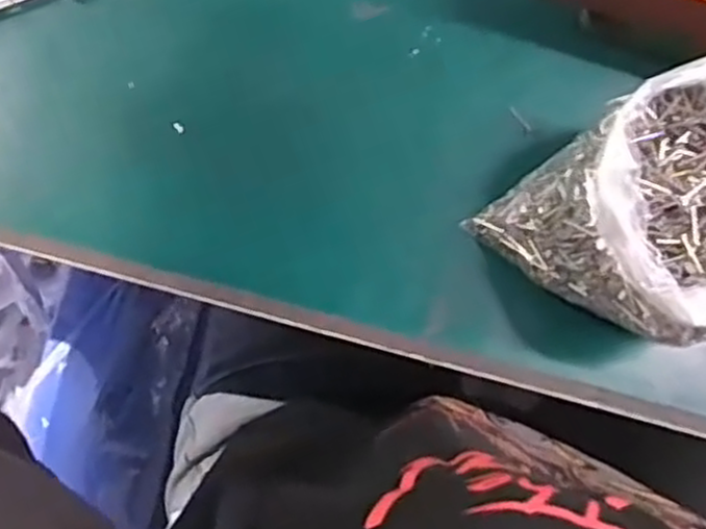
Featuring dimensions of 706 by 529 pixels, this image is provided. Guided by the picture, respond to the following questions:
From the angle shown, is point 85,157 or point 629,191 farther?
point 85,157

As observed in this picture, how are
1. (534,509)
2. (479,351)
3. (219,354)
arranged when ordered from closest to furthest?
(534,509) → (479,351) → (219,354)

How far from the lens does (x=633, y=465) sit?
66.3cm

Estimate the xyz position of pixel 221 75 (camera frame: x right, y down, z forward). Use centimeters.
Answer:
(-7.6, -10.9, 44.3)

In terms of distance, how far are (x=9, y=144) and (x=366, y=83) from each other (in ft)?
0.690

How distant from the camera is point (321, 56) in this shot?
447 mm

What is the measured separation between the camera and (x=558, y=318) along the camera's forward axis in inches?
17.34

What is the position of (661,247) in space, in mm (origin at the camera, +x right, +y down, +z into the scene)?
(141, -9, 384)

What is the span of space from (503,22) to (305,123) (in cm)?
12.8

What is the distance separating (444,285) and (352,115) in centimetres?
10.9

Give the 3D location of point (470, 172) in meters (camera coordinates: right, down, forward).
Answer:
(0.065, -0.053, 0.451)

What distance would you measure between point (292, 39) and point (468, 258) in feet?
0.522

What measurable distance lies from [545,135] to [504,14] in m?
0.075

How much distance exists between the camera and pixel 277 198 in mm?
445

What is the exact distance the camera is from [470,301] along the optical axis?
1.438 ft

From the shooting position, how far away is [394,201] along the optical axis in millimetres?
447

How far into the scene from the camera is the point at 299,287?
0.436 meters

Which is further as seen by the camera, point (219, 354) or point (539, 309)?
point (219, 354)

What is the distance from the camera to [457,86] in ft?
1.488

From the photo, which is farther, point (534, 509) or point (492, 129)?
point (492, 129)

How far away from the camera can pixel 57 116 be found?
0.439 meters

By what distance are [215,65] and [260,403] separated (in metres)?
0.241

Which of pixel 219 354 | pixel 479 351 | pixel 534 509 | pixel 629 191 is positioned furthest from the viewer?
pixel 219 354
